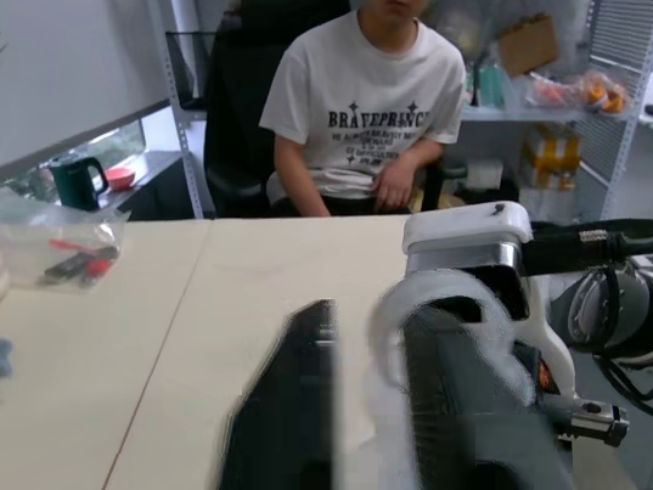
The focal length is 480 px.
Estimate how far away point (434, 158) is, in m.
1.29
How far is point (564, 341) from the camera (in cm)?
28.1
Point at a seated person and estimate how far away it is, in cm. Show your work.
Location: (372, 103)
Edges: (266, 102), (463, 102)
Size in the image = 463 − 266 = 197 px
True size ≈ 49.9 cm
Distance from the camera = focal length × true size / size in the image = 480 × 49.9 / 197 = 121.6 cm
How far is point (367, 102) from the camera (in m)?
1.14
